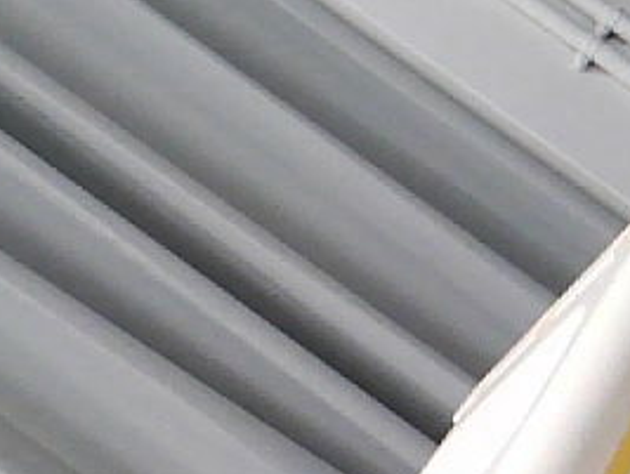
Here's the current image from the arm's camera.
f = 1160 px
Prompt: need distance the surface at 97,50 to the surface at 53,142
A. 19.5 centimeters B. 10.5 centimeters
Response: B

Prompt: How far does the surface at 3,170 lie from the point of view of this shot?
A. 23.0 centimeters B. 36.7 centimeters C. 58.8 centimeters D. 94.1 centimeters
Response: D

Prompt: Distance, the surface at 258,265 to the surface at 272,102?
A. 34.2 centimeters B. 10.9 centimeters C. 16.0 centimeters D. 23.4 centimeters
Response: C

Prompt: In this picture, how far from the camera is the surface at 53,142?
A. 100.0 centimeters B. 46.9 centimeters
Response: A

